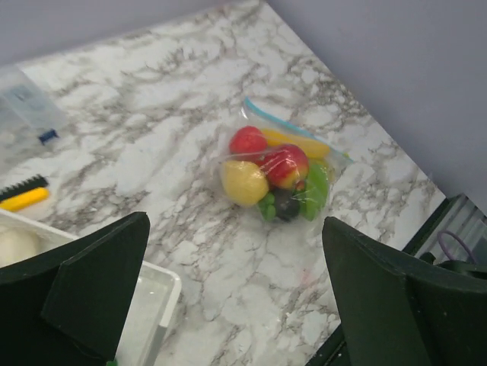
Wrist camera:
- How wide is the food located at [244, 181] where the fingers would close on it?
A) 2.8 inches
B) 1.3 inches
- A) 2.8 inches
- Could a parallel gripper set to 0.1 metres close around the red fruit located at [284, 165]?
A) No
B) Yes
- B) Yes
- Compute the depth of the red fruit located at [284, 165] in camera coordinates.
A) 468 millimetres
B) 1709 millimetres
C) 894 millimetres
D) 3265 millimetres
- A) 468 millimetres
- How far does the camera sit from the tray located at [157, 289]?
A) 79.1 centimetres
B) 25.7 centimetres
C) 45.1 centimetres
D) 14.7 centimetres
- C) 45.1 centimetres
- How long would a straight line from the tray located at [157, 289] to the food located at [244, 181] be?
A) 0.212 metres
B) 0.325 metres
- A) 0.212 metres
